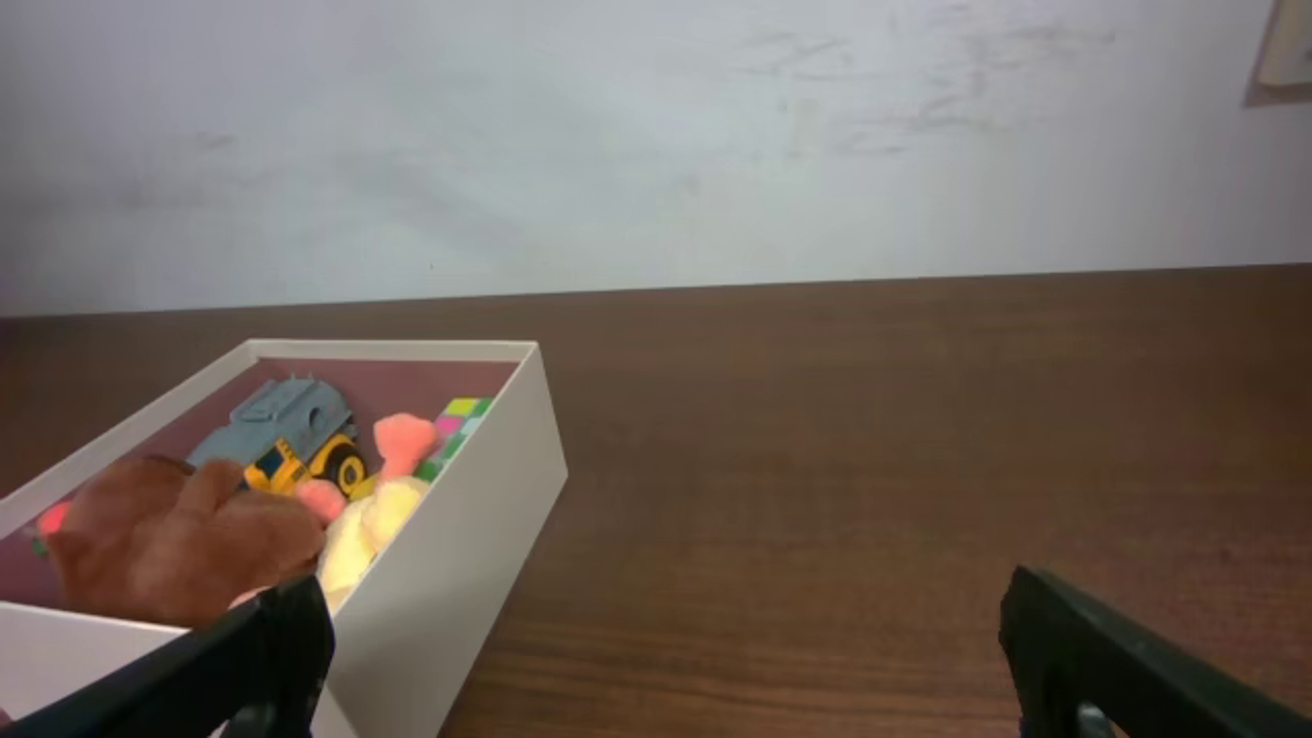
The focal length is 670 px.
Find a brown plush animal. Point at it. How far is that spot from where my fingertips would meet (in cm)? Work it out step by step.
Where the fingertips would meet: at (648, 611), depth ≈ 9.5 cm
Brown plush animal: at (171, 542), depth ≈ 27.2 cm
Forward = object depth - fingertip depth = 27.2 - 9.5 = 17.7 cm
Right of the fingertips ≈ -19.7 cm
Down from the fingertips ≈ 3.8 cm
Total distance = sqrt(forward^2 + right^2 + down^2) = sqrt(17.7^2 + (-19.7)^2 + 3.8^2) = 26.8 cm
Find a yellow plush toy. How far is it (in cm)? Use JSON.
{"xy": [365, 525], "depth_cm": 27.5}
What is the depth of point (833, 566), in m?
0.32
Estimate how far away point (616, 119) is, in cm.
56.9
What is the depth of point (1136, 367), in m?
0.43
